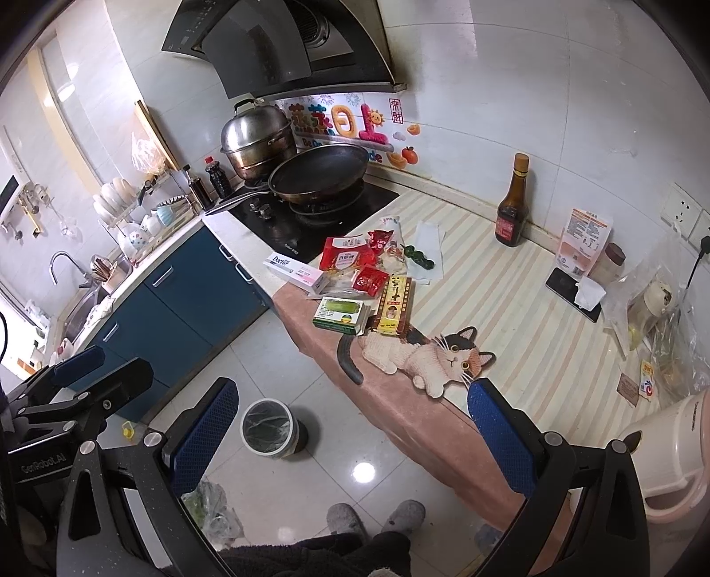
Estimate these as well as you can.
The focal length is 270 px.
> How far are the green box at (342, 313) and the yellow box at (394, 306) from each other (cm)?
~10.7 centimeters
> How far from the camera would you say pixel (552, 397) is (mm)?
Looks like 385 millimeters.
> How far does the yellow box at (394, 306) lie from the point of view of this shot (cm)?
The camera is 55.4 centimeters from the yellow box at (394, 306).
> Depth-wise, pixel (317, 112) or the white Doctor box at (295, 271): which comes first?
It looks like the white Doctor box at (295, 271) is nearer.
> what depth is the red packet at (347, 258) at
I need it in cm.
Roughly 67.6 centimeters.
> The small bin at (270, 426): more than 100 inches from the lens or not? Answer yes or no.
no
